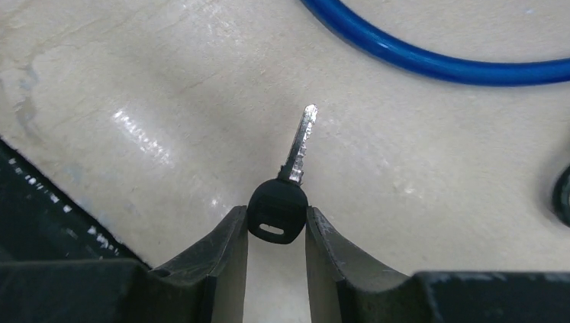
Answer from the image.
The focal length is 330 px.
Query: What's the range from the camera to point (165, 222)? Roughly is fine.
Result: Somewhere near 18 centimeters.
Query: In this picture, how far from the camera is the key at (296, 155)? Roughly is fine.
Result: The camera is 15 centimeters from the key at (296, 155).
Query: Depth reading at point (285, 20)? Roughly is fine.
Result: It's 17 centimeters away.
